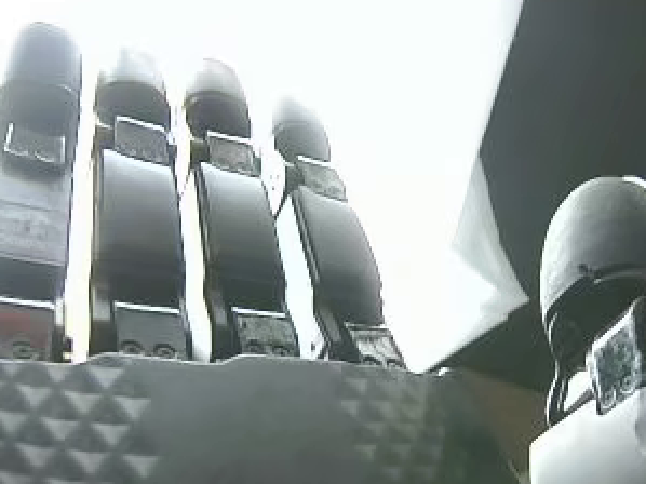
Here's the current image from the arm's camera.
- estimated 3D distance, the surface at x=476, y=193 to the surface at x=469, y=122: 9 cm
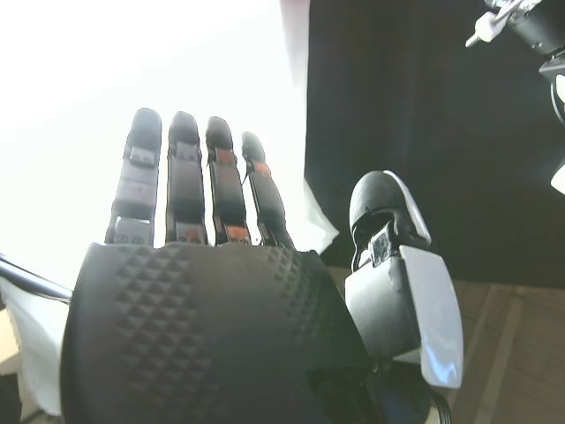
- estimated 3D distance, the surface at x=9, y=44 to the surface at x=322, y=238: 67 cm
